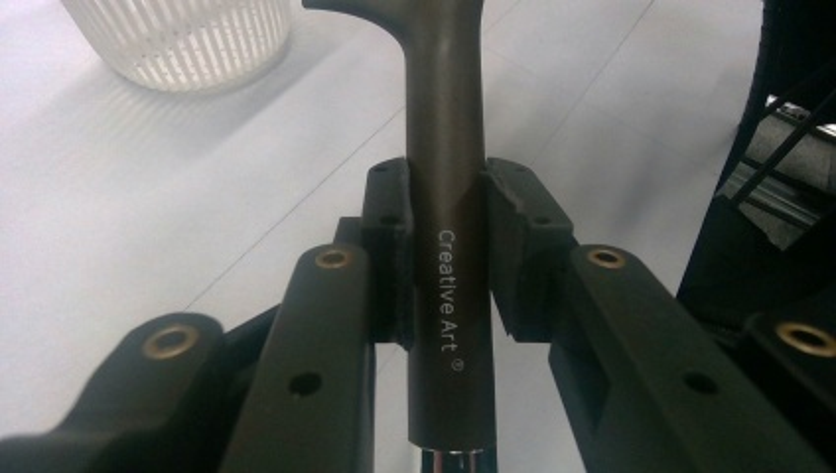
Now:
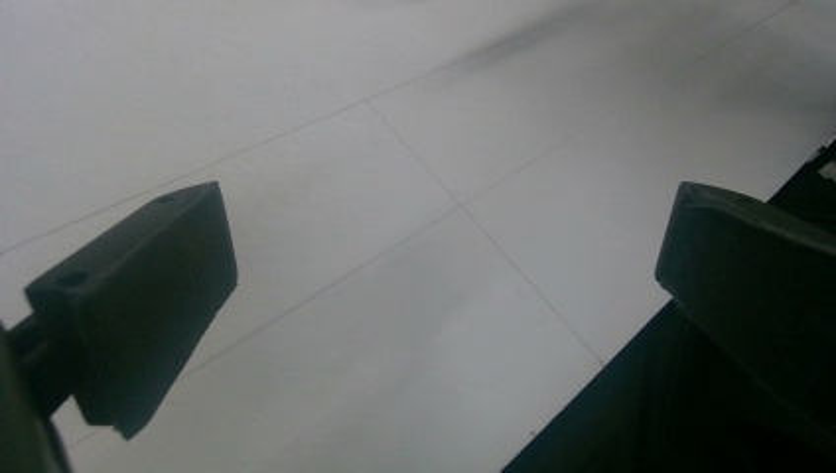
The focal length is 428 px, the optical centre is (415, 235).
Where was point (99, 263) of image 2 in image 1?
on the gripper
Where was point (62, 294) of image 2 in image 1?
on the gripper
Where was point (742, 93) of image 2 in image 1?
[613, 160]
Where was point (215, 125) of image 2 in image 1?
out of view
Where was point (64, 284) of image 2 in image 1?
on the gripper
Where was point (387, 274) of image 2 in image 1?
out of view
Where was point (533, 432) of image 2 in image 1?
out of view
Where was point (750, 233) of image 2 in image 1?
on the gripper
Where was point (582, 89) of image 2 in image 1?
hidden
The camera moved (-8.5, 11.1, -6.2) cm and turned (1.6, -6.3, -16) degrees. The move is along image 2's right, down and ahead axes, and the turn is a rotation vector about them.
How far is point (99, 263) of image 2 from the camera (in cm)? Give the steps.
In image 1: it moves with the camera, so can't triangulate
Depth by eye ≈ 5.8 cm
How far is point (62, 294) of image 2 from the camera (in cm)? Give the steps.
In image 1: it moves with the camera, so can't triangulate
Depth by eye ≈ 5.2 cm
